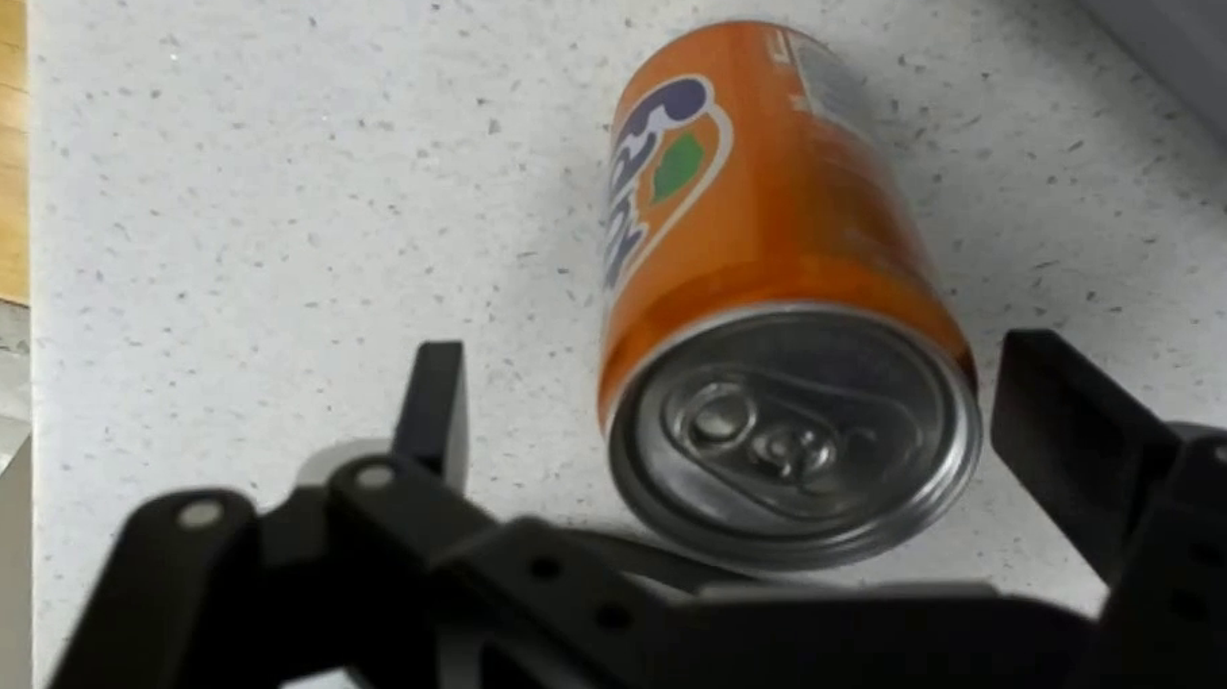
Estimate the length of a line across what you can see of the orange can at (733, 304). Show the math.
Actual size ≈ 4.9 cm
Endpoints: (603, 336), (925, 258)
Apparent size = √((925 − 603)² + (336 − 258)²) = 331 px
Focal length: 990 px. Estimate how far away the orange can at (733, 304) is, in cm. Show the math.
Depth = focal length × actual size / apparent size = 990 × 4.9 / 331 = 14.7 cm
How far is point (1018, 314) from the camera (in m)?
0.253
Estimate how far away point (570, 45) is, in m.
0.221
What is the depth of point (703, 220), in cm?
15.1
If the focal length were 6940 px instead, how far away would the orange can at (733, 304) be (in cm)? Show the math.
Depth = focal length × actual size / apparent size = 6940 × 4.9 / 331 = 102.7 cm
